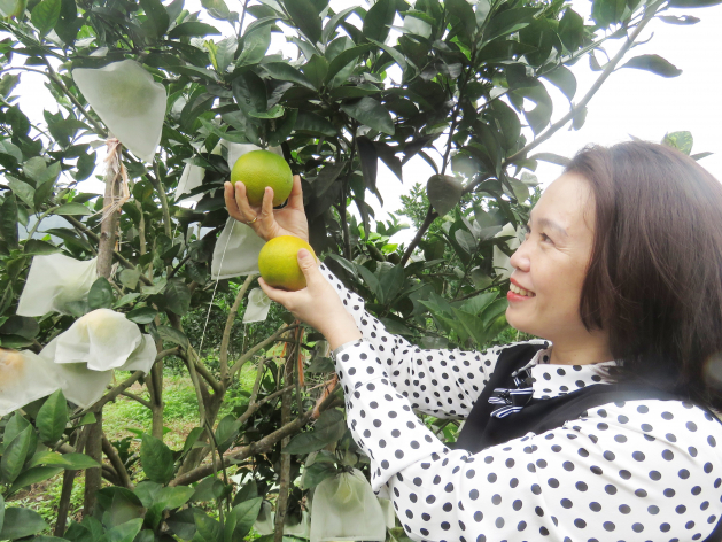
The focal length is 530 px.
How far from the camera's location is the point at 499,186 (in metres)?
1.10

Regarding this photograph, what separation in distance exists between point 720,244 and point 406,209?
165 cm

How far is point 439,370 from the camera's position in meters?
1.02

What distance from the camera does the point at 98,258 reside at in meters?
0.89

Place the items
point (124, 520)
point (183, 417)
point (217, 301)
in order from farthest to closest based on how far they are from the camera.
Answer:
point (183, 417) → point (217, 301) → point (124, 520)

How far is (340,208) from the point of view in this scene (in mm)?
1074

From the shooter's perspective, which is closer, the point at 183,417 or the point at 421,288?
the point at 421,288

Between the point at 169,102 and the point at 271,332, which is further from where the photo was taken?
the point at 271,332

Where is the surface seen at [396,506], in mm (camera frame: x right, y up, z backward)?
(45, -300, -679)

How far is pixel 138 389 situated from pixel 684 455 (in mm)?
4804

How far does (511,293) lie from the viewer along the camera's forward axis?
2.65ft

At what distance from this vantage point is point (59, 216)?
0.99 meters

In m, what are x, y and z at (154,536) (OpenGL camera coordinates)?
(-0.31, -0.39, -0.79)

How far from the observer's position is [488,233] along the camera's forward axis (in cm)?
131

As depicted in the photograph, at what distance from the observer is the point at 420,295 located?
1075 mm

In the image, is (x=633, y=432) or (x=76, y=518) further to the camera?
(x=76, y=518)

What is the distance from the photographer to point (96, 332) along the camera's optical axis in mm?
779

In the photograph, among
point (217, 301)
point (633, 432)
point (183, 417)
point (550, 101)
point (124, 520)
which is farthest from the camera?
point (183, 417)

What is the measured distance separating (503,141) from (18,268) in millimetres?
879

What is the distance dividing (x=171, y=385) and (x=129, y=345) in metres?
4.79

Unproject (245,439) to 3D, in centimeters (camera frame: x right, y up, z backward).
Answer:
(-36, -53, -167)

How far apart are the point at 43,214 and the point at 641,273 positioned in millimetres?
920

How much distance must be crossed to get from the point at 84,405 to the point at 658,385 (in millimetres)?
860
